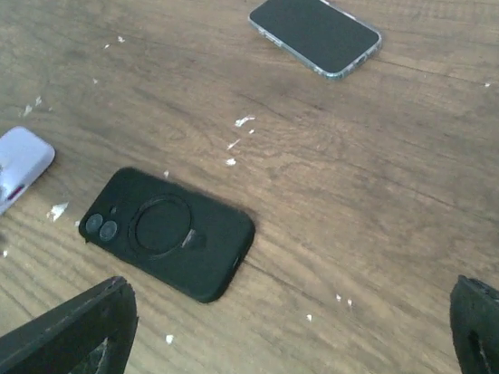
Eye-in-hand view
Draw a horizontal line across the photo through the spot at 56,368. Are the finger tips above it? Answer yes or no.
Yes
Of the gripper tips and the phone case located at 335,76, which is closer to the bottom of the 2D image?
The gripper tips
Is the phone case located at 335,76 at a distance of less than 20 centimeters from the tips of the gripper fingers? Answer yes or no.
No
